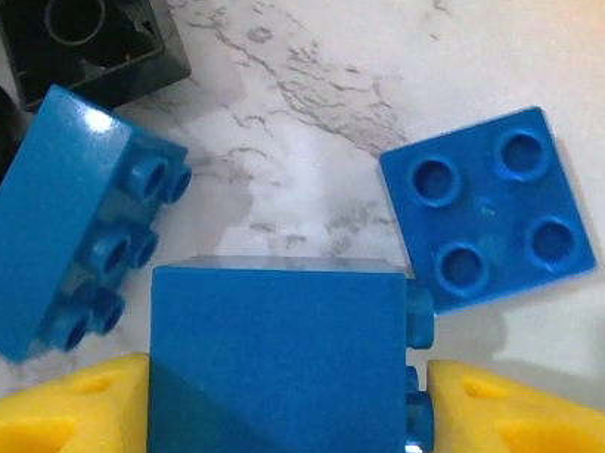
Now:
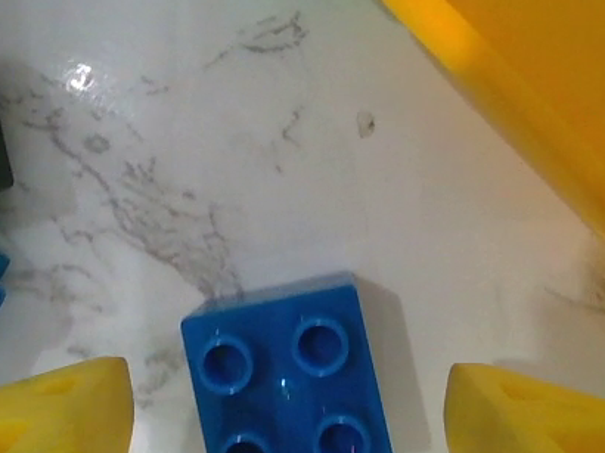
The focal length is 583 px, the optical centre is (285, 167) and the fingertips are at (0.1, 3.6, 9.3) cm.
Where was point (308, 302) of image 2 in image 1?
[501, 122]
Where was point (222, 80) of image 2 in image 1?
out of view
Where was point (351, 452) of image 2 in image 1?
[561, 252]
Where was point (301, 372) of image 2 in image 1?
[505, 182]
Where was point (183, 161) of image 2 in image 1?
[343, 41]
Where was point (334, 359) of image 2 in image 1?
[536, 164]
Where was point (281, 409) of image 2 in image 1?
[485, 224]
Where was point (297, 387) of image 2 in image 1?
[498, 203]
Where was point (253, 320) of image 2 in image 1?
[448, 147]
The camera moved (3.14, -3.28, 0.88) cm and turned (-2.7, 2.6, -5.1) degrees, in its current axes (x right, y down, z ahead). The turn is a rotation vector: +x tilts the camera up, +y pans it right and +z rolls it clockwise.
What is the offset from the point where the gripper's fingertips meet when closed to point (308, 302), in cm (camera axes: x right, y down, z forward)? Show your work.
Match in image 1: (501, 122)
Lens distortion: small
Corrected for the turn = (501, 122) rotated by (2.7, -2.6, 5.1) degrees = (477, 113)
Parallax in y = 113 − 302 = -189 px
Pixels from centre = 113 − 167 = -54 px
Depth = (focal length × move down − pixels from centre × move ahead) / parallax = (583 × (-3.28) − (-54) × 0.88) / (-189) = (-1912.24 − (-47.52)) / (-189) = -1864.72 / (-189) = 9.9 cm
Right of the camera = (x − centre x) × depth / focal length = (308 − 285) × 9.9 / 583 = 0.4 cm
Down from the camera = (y − centre y) × depth / focal length = (302 − 167) × 9.9 / 583 = 2.3 cm
From the fingertips = (right, down, depth) − fingertips = (0.4, 2.3, 9.9) − (0.1, 3.6, 9.3) = (0.3, -1.3, 0.6) cm
Between the fingers? maybe
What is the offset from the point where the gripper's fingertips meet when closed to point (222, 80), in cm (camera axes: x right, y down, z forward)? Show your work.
Match in image 1: out of view, so can't triangulate
Estimated depth ≈ 12.3 cm
Right of the camera = (x − centre x) × depth / focal length = (222 − 285) × 12.3 / 583 = -1.3 cm
Down from the camera = (y − centre y) × depth / focal length = (80 − 167) × 12.3 / 583 = -1.8 cm
From the fingertips = (right, down, depth) − fingertips = (-1.3, -1.8, 12.3) − (0.1, 3.6, 9.3) = (-1.4, -5.4, 3.0) cm
Between the fingers? no
